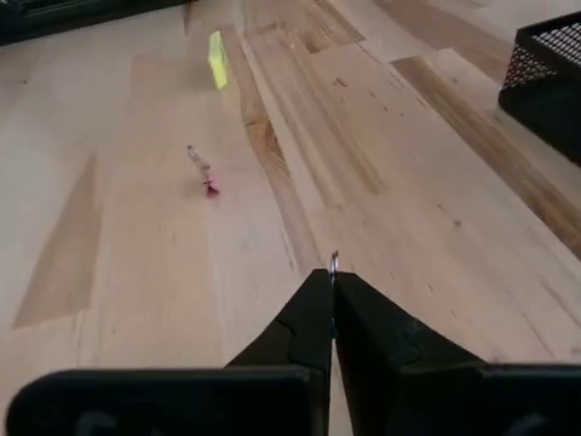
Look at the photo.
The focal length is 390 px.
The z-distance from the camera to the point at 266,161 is 8.0 in.
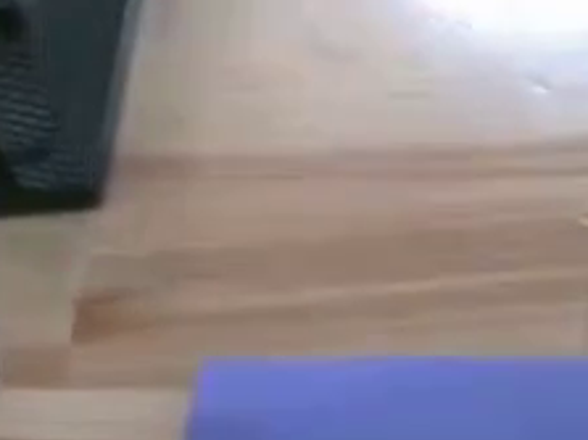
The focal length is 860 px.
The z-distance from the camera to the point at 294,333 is 6.1 in.
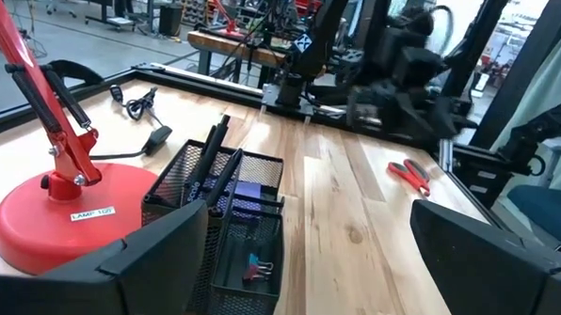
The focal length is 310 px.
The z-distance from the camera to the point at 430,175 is 24.0 in.
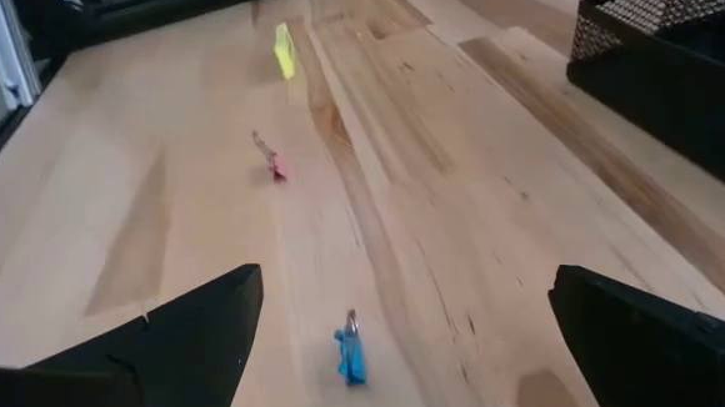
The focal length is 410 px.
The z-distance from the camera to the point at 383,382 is 4.7 in.
